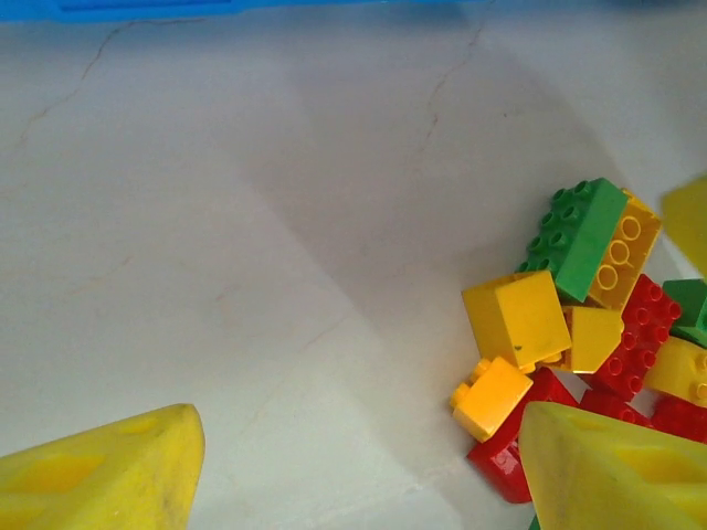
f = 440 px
Along where the gripper points, the separation between its tips and the green brick located at x=578, y=226 is 132 mm.
Along where the gripper points, the separation between its tips and the yellow brick located at x=482, y=403 is 78 mm.
The yellow brick located at x=482, y=403 lies to the gripper's right.
